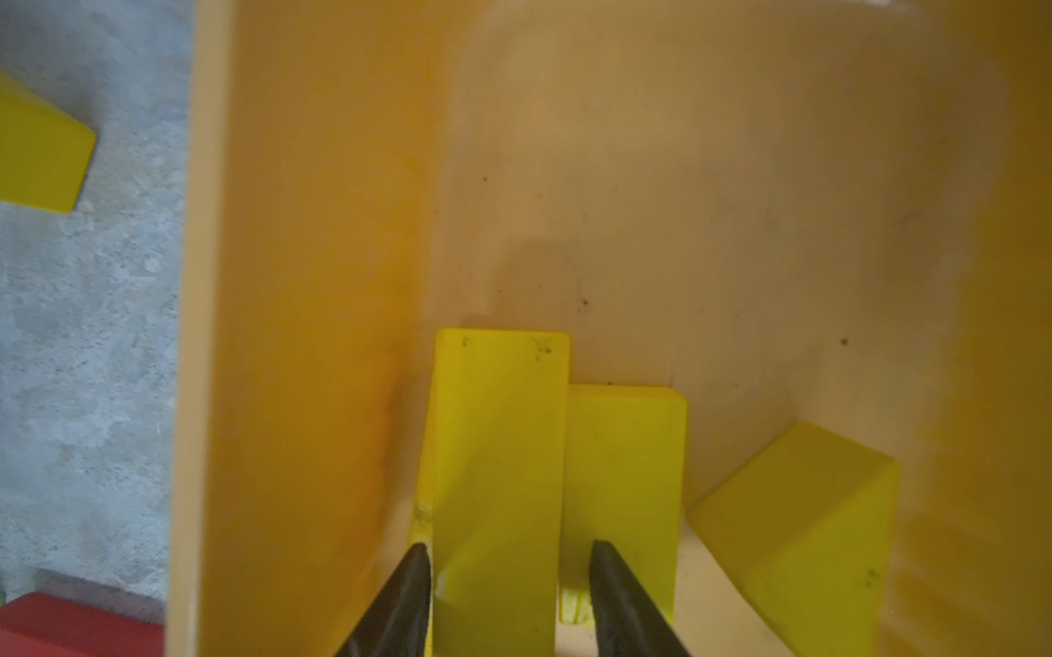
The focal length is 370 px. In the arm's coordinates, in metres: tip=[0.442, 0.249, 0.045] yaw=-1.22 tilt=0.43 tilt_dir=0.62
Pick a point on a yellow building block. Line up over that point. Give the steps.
Yellow building block: at (794, 525)
Going straight down, the gripper lands at: (513, 557)
Gap right in the image ≈ 0.065 m
Gap up in the image ≈ 0.014 m
Image right, in the arm's axes = (cos(yaw), sin(yaw)) = (cos(-1.22), sin(-1.22)) = (0.344, -0.939)
Image up, in the arm's axes = (-sin(yaw), cos(yaw)) = (0.939, 0.344)
Move = gap right × image right + gap up × image up = 0.065 × (0.344, -0.939) + 0.014 × (0.939, 0.344) = (0.036, -0.056) m
Goal = tip + move = (0.442, 0.249) + (0.036, -0.056) = (0.478, 0.193) m
Length of the move = √(0.036² + (-0.056)²) = 0.067 m
Already lined up (within 0.02 m)? 0.067 ≥ 0.02, so no
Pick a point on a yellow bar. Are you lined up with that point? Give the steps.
Yellow bar: at (502, 373)
Going straight down, the gripper lands at: (513, 557)
Gap right in the image ≈ -0.001 m
Gap up in the image ≈ 0.046 m
Image right, in the arm's axes = (cos(yaw), sin(yaw)) = (cos(-1.22), sin(-1.22)) = (0.344, -0.939)
Image up, in the arm's axes = (-sin(yaw), cos(yaw)) = (0.939, 0.344)
Move = gap right × image right + gap up × image up = -0.001 × (0.344, -0.939) + 0.046 × (0.939, 0.344) = (0.043, 0.017) m
Goal = tip + move = (0.442, 0.249) + (0.043, 0.017) = (0.485, 0.266) m
Length of the move = √(0.043² + 0.017²) = 0.046 m
Lined up (within 0.02 m)? 0.046 ≥ 0.02, so no
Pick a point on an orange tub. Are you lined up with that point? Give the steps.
Orange tub: at (743, 190)
Going straight down, the gripper lands at: (513, 557)
Gap right in the image ≈ 0.060 m
Gap up in the image ≈ 0.090 m
Image right, in the arm's axes = (cos(yaw), sin(yaw)) = (cos(-1.22), sin(-1.22)) = (0.344, -0.939)
Image up, in the arm's axes = (-sin(yaw), cos(yaw)) = (0.939, 0.344)
Move = gap right × image right + gap up × image up = 0.060 × (0.344, -0.939) + 0.090 × (0.939, 0.344) = (0.105, -0.025) m
Goal = tip + move = (0.442, 0.249) + (0.105, -0.025) = (0.547, 0.224) m
Length of the move = √(0.105² + (-0.025)²) = 0.108 m
Lined up (within 0.02 m)? 0.108 ≥ 0.02, so no
